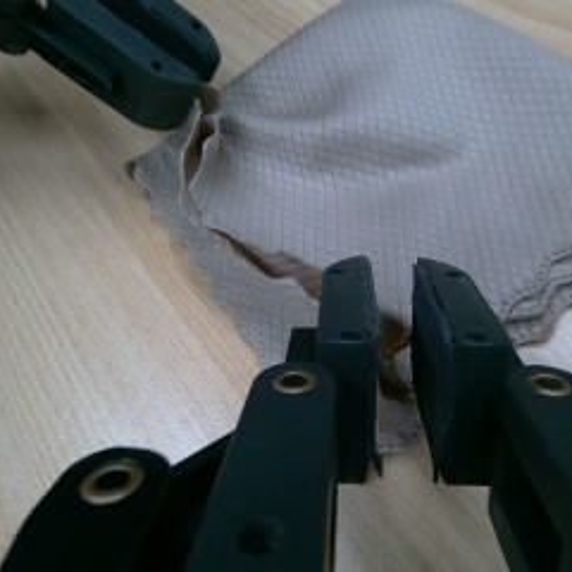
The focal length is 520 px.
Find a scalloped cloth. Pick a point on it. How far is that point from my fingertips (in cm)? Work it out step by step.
Where the fingertips would meet: pixel (390, 316), depth ≈ 11.2 cm
Scalloped cloth: pixel (411, 139), depth ≈ 15.7 cm
Ahead = object depth − fingertip depth = 15.7 − 11.2 = 4.5 cm
Right of the fingertips ≈ 1.0 cm
Down from the fingertips ≈ -5.1 cm
Distance = √(ahead² + right² + down²) = √(4.5² + 1.0² + (-5.1)²) = 6.9 cm
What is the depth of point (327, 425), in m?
0.060
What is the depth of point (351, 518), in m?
0.111
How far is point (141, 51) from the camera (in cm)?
13.8
